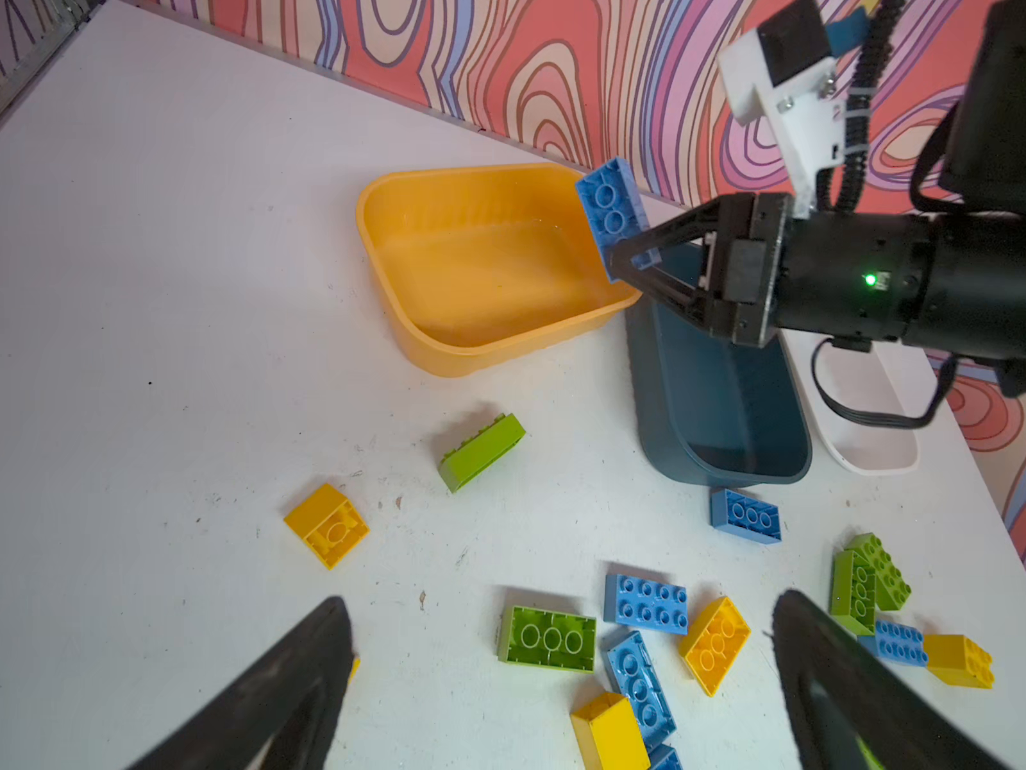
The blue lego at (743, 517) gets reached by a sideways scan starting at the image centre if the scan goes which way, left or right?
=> Right.
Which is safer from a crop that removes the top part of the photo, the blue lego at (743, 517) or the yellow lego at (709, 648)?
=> The yellow lego.
